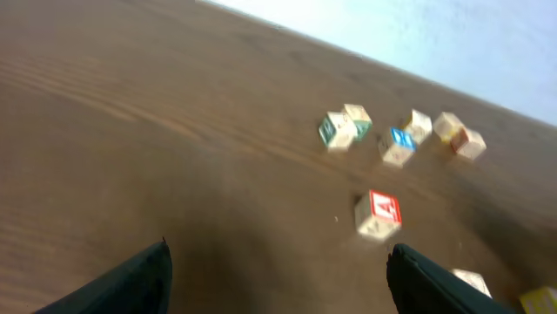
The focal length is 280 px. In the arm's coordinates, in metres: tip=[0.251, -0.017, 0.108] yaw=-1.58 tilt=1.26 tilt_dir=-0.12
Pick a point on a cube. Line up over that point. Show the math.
Cube: pixel (378, 210)
Going straight down, the gripper lands: below the picture
Error right in the picture ≈ 0.122 m
Error up in the picture ≈ 0.101 m
Picture right, in the arm's axes = (cos(yaw), sin(yaw)) = (cos(-1.58), sin(-1.58)) = (-0.009, -1.000)
Picture up, in the arm's axes = (-sin(yaw), cos(yaw)) = (1.000, -0.009)
Move = error right × picture right + error up × picture up = 0.122 × (-0.009, -1.000) + 0.101 × (1.000, -0.009) = (0.100, -0.123) m
New position = tip + move = (0.251, -0.017) + (0.100, -0.123) = (0.351, -0.140) m
Length of the move = √(0.100² + (-0.123)²) = 0.159 m
Lined up already (within 0.02 m)? 0.159 ≥ 0.02, so no
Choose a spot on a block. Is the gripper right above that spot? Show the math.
Block: pixel (354, 110)
Going straight down, the gripper lands: below the picture
Error right in the picture ≈ 0.125 m
Error up in the picture ≈ 0.248 m
Picture right, in the arm's axes = (cos(yaw), sin(yaw)) = (cos(-1.58), sin(-1.58)) = (-0.009, -1.000)
Picture up, in the arm's axes = (-sin(yaw), cos(yaw)) = (1.000, -0.009)
Move = error right × picture right + error up × picture up = 0.125 × (-0.009, -1.000) + 0.248 × (1.000, -0.009) = (0.247, -0.127) m
New position = tip + move = (0.251, -0.017) + (0.247, -0.127) = (0.498, -0.144) m
Length of the move = √(0.247² + (-0.127)²) = 0.278 m
Lined up (within 0.02 m)? 0.278 ≥ 0.02, so no
